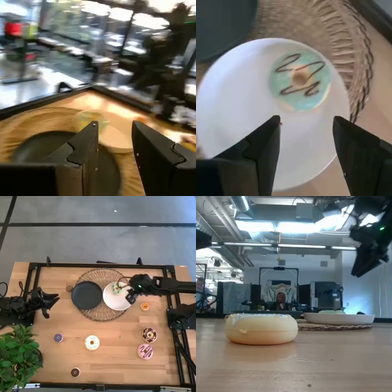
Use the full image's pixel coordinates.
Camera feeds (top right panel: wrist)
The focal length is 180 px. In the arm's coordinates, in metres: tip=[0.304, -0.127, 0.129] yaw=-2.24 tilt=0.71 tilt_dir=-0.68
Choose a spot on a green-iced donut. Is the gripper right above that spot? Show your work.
Green-iced donut: pixel (300, 80)
Going straight down, the gripper lands at: (299, 146)
Error right in the picture ≈ 0.002 m
Error up in the picture ≈ 0.080 m
Picture right, in the arm's axes = (cos(yaw), sin(yaw)) = (cos(-2.24), sin(-2.24)) = (-0.620, -0.784)
Picture up, in the arm's axes = (-sin(yaw), cos(yaw)) = (0.784, -0.620)
Move = error right · picture right + error up · picture up = 0.002 · (-0.620, -0.784) + 0.080 · (0.784, -0.620) = (0.061, -0.051) m
Goal = tip + move = (0.304, -0.127) + (0.061, -0.051) = (0.365, -0.178) m
Length of the move = √(0.061² + (-0.051)²) = 0.080 m
Lined up (within 0.02 m)? 0.080 ≥ 0.02, so no
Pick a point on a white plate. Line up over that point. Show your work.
White plate: pixel (226, 114)
Going straight down, the gripper lands at: (299, 146)
Error right in the picture ≈ -0.097 m
Error up in the picture ≈ 0.041 m
Picture right, in the arm's axes = (cos(yaw), sin(yaw)) = (cos(-2.24), sin(-2.24)) = (-0.620, -0.784)
Picture up, in the arm's axes = (-sin(yaw), cos(yaw)) = (0.784, -0.620)
Move = error right · picture right + error up · picture up = -0.097 · (-0.620, -0.784) + 0.041 · (0.784, -0.620) = (0.092, 0.051) m
Goal = tip + move = (0.304, -0.127) + (0.092, 0.051) = (0.396, -0.076) m
Length of the move = √(0.092² + 0.051²) = 0.105 m
Lined up before moving (within 0.02 m)? 0.105 ≥ 0.02, so no
